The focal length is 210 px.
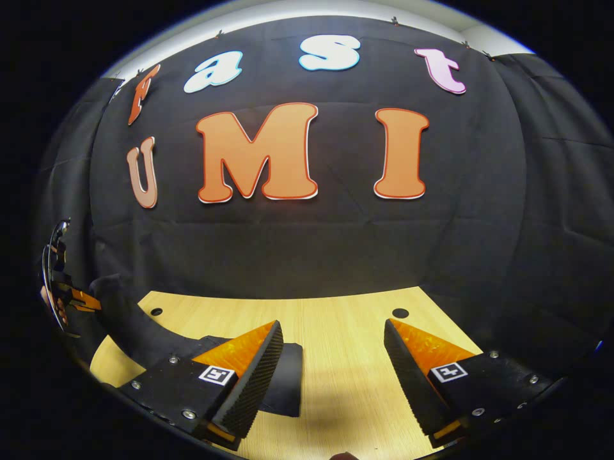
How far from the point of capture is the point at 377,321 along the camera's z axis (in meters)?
0.50

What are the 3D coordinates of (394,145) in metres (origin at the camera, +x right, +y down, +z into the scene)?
(0.238, -0.270, 0.489)

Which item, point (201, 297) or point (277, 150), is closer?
point (277, 150)

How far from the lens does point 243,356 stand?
93 mm

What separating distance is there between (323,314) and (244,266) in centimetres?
30.3

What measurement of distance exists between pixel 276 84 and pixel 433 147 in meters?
0.51

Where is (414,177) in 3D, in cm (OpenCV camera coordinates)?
(30.7, -17.5, 51.5)

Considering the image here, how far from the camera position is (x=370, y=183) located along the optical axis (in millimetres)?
528

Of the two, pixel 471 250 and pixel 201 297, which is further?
pixel 201 297

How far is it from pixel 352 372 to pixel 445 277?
54.5 cm

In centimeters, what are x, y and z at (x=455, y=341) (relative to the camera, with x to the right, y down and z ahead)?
(37.1, 32.7, 34.6)

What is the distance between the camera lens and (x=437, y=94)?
0.42m

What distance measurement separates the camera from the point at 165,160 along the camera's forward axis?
52.6 cm

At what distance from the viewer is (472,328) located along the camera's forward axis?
0.57m

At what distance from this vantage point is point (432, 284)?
0.65m

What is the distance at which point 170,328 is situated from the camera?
1.588ft

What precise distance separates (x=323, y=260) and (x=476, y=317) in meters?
0.72

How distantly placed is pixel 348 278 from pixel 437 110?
701 mm

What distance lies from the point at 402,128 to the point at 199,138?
600 mm

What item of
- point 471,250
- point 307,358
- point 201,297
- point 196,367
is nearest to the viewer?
point 196,367

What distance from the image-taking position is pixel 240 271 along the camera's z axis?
2.111 ft

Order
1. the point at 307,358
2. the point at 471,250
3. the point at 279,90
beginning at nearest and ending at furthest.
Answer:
the point at 307,358
the point at 279,90
the point at 471,250
